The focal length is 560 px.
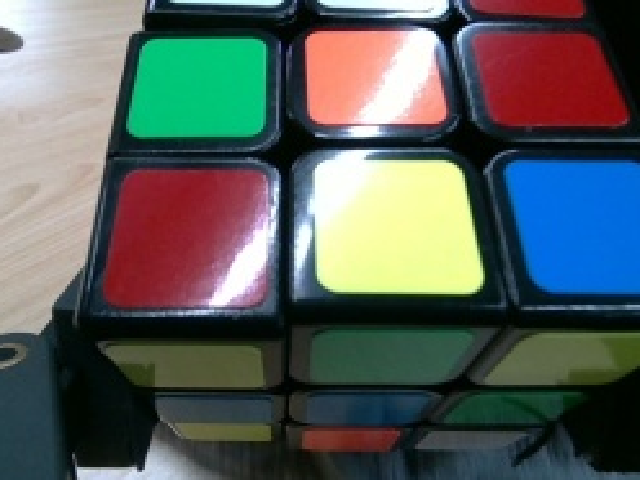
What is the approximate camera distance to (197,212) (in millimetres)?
64

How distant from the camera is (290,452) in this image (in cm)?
21.2

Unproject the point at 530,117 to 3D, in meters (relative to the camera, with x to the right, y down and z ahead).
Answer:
(0.026, -0.015, 0.071)

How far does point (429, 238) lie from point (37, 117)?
1.092ft

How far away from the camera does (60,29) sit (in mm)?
434

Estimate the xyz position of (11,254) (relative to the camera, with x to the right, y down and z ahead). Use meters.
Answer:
(-0.138, 0.006, 0.241)

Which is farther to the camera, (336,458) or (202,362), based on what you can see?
(336,458)

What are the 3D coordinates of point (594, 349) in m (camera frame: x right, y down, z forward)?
(0.032, 0.013, 0.067)

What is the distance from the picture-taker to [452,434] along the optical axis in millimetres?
103

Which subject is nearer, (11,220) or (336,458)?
(336,458)

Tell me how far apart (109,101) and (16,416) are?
0.350m

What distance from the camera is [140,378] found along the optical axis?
72mm

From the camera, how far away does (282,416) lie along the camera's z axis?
88mm

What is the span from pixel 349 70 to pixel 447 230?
26 millimetres

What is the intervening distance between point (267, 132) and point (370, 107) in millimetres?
14

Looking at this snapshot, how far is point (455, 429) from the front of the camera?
100 millimetres

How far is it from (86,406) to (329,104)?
0.173ft

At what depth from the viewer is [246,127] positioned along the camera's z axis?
69 mm

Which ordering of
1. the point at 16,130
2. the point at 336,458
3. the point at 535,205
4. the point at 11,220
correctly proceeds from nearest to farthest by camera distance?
the point at 535,205, the point at 336,458, the point at 11,220, the point at 16,130

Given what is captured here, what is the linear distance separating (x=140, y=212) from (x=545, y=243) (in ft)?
0.149

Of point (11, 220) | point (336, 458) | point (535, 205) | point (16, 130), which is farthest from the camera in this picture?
point (16, 130)

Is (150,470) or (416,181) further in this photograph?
(150,470)

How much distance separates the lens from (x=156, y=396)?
7.9cm
